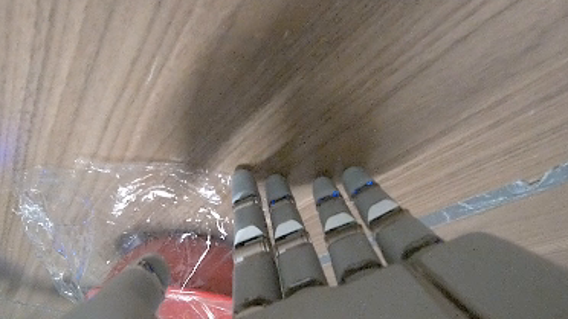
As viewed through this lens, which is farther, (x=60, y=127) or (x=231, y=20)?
(x=60, y=127)

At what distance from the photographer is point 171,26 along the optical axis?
0.13 m

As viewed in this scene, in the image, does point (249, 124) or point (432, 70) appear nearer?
point (432, 70)

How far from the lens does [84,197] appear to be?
9.15 inches

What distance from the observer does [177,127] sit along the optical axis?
0.580 feet

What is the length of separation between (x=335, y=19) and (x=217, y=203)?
0.12 m

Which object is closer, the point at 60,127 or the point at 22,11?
the point at 22,11

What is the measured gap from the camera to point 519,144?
0.18 m

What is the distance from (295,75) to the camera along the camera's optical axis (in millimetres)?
150

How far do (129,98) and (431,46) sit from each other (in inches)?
5.20

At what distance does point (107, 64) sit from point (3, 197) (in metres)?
0.18

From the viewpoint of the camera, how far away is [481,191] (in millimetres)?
212

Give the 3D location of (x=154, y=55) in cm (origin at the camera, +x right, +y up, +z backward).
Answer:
(-5.4, 3.9, -14.4)

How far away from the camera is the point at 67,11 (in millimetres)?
130

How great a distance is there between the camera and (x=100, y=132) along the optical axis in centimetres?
18.1

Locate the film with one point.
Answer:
(109,197)

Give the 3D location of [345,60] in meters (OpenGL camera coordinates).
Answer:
(0.024, 0.036, -0.144)

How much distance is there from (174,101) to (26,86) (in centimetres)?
7.0
